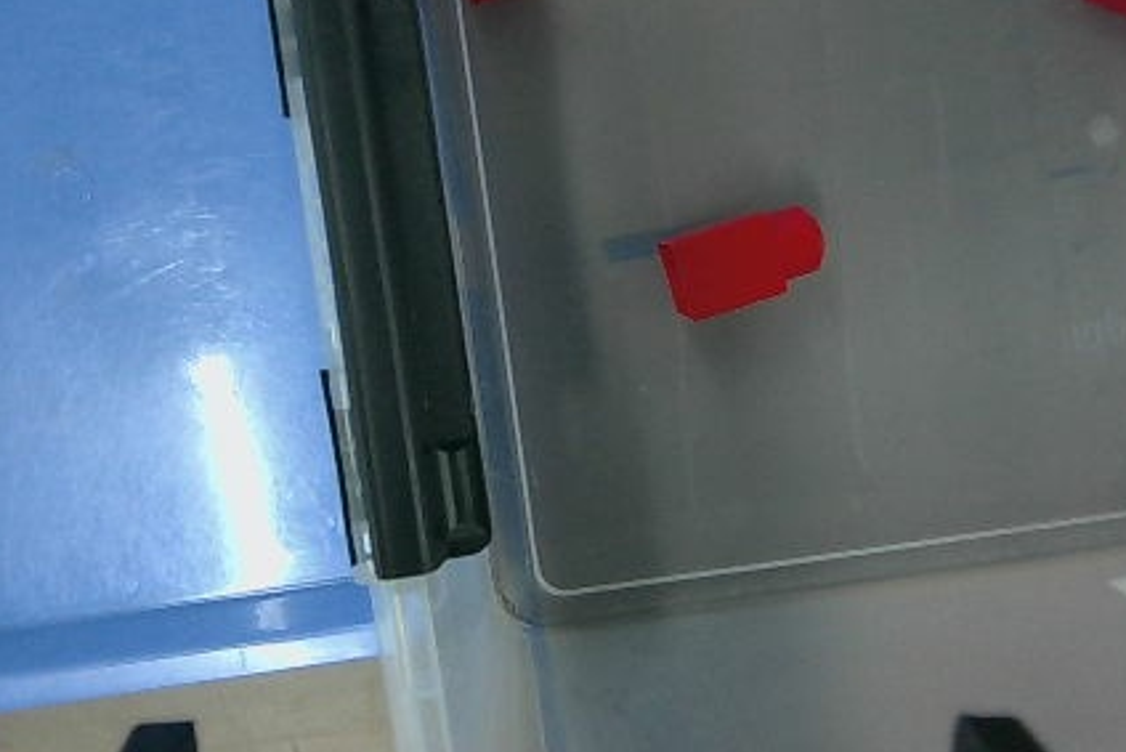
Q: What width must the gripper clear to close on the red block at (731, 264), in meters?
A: 0.032 meters
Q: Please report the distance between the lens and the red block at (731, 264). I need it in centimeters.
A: 46.1 centimeters
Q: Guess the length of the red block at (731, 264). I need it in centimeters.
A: 6.0 centimeters
